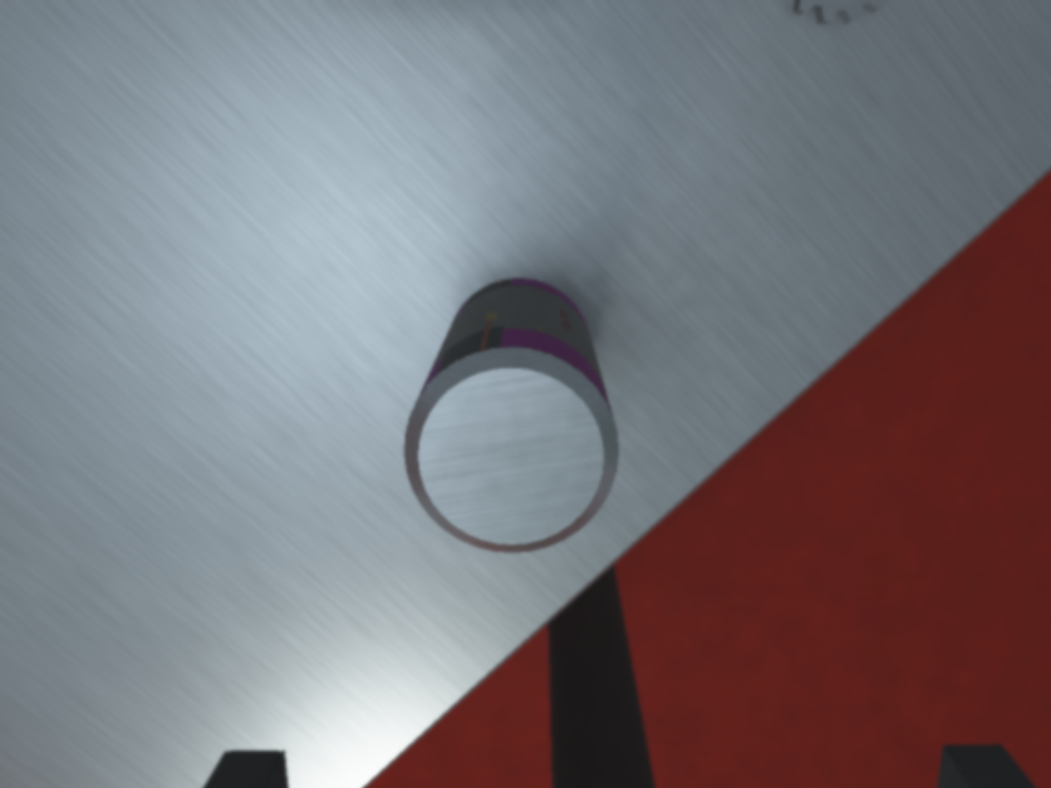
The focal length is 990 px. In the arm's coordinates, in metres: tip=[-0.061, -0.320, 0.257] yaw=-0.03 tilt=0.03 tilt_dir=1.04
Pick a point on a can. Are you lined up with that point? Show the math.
Can: pixel (512, 422)
Where the gripper would land: (569, 416)
Offset right in the image ~ -0.018 m
Offset up in the image ~ 0.035 m
Image right, in the arm's axes = (cos(yaw), sin(yaw)) = (cos(-0.03), sin(-0.03)) = (1.000, -0.030)
Image up, in the arm's axes = (-sin(yaw), cos(yaw)) = (0.030, 1.000)
Move = offset right * image right + offset up * image up = -0.018 * (1.000, -0.030) + 0.035 * (0.030, 1.000) = (-0.017, 0.036) m
Goal = tip + move = (-0.061, -0.320) + (-0.017, 0.036) = (-0.078, -0.284) m
Distance to move = sqrt((-0.017)**2 + 0.036**2) = 0.040 m
Lined up (within 0.02 m)? 0.040 >= 0.02, so no
